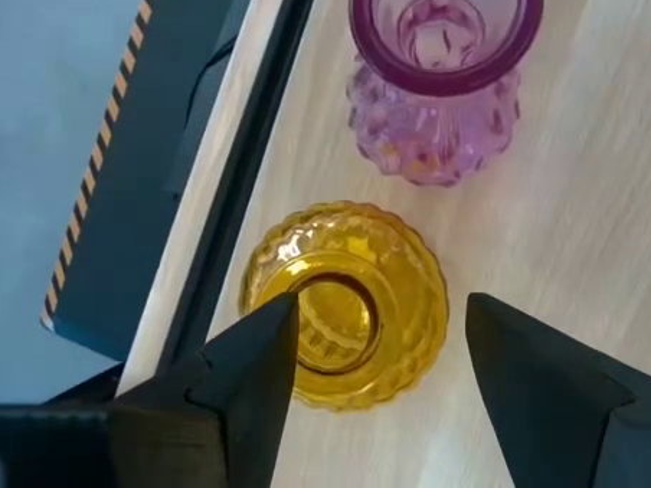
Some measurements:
In the gripper's forward direction, the gap from the tips to the upright amber vase at (344,304) measures 0.006 metres.
The lateral correction needed for the upright amber vase at (344,304) is to the left.
